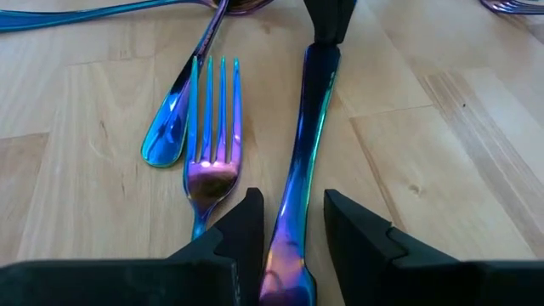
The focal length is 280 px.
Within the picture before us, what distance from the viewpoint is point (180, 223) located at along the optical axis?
4.57 inches

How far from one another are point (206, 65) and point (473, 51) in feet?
0.569

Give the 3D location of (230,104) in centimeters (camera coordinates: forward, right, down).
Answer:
(14.6, -2.3, -2.7)

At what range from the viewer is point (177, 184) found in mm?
125

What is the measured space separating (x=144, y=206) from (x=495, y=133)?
182 millimetres

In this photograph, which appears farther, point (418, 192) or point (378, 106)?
point (378, 106)

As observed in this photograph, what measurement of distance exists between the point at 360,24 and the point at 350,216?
159 millimetres

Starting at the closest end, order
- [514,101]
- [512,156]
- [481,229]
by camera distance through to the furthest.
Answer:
[481,229] → [512,156] → [514,101]

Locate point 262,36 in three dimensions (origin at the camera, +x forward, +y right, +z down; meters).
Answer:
(0.179, -0.008, -0.077)

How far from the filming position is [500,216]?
0.123m

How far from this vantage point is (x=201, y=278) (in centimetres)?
3.6

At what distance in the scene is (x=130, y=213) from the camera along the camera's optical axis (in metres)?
0.118

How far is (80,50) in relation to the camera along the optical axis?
16.7cm

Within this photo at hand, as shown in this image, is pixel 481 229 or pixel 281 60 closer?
pixel 481 229

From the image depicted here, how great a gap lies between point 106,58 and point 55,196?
88mm

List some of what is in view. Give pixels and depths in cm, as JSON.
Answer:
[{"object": "rainbow fork", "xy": [212, 176], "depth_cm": 11.8}]

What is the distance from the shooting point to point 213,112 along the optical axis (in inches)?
5.58

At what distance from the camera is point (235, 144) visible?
0.419 feet
